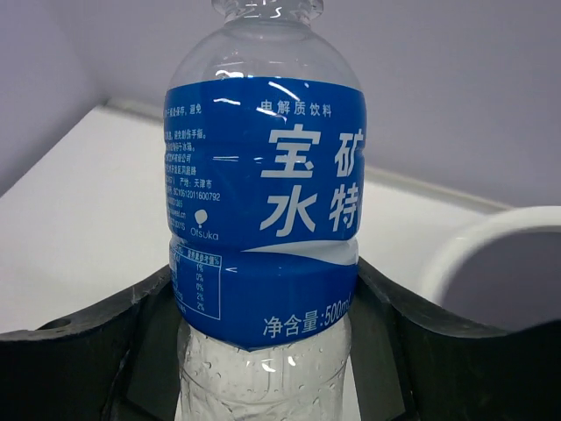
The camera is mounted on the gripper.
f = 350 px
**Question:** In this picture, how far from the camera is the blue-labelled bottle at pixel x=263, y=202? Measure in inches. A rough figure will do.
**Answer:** 3

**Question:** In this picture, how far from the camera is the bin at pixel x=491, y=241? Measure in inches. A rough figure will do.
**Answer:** 10

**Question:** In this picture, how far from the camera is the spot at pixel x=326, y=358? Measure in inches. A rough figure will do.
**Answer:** 4

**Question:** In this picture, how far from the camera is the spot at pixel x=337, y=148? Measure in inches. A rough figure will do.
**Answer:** 4

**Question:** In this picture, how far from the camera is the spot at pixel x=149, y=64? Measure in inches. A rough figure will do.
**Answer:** 28

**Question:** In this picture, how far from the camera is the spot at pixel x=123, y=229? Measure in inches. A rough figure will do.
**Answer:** 23

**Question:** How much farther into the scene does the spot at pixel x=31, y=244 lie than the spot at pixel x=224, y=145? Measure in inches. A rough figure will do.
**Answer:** 20

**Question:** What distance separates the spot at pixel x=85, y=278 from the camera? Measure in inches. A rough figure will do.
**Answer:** 22

